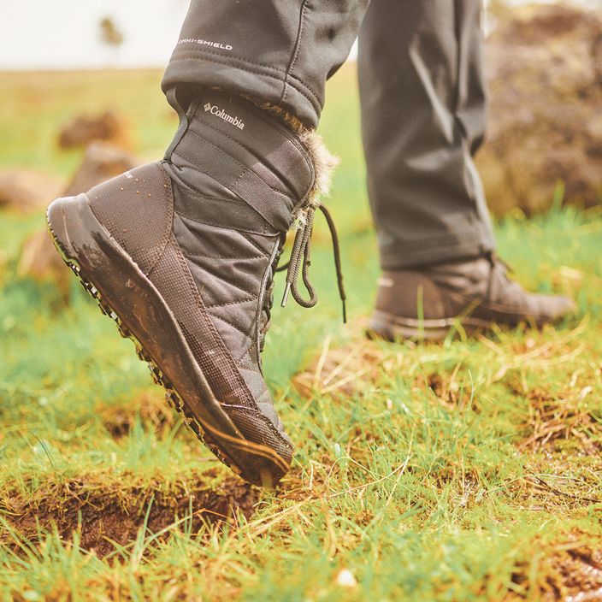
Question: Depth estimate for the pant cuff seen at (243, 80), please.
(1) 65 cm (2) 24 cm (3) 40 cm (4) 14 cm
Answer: 1

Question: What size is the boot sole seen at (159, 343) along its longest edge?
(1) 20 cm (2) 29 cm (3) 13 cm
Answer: 2

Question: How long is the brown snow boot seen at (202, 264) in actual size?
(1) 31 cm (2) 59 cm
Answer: 1

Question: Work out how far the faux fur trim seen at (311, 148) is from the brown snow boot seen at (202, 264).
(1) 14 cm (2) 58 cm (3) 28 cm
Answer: 1

